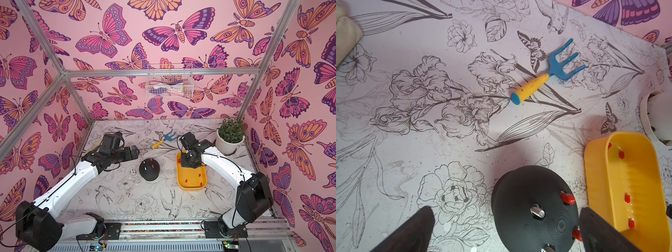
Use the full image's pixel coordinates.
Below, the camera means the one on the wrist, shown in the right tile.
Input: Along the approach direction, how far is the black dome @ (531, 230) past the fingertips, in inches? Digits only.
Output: 1.5
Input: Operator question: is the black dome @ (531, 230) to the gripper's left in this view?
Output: No.
